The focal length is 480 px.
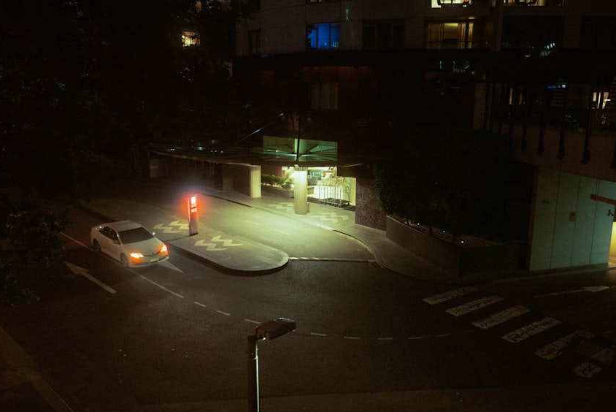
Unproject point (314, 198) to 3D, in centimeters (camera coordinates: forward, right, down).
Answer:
(3097, 41, -50)

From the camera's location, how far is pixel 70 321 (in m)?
14.1

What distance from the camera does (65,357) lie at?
1210 cm

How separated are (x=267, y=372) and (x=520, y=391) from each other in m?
5.89

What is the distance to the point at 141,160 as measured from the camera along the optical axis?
39.9m

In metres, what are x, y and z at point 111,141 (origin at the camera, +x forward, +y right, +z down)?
(39.38, -16.06, -5.29)

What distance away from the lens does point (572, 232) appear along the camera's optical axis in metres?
19.1

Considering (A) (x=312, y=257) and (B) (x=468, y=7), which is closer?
(A) (x=312, y=257)

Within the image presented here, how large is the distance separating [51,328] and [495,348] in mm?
12308

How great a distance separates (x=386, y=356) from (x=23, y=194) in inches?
360

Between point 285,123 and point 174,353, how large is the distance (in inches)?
820

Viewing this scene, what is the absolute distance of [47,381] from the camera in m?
11.0

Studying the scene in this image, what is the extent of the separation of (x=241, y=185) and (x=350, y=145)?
9.80 metres

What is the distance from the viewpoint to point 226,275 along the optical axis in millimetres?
17958

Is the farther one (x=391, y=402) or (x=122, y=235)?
(x=122, y=235)

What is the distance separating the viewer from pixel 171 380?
1117 centimetres

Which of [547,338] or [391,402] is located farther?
[547,338]

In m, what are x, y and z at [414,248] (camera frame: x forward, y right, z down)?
(20.77, 4.67, 1.87)

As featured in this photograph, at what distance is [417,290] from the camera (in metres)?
17.0

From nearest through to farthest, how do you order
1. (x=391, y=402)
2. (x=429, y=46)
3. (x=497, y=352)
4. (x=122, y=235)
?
1. (x=391, y=402)
2. (x=497, y=352)
3. (x=122, y=235)
4. (x=429, y=46)

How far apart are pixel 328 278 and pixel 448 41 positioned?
16902 mm

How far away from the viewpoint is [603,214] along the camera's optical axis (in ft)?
64.2

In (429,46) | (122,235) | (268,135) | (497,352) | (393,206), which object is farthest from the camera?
(268,135)
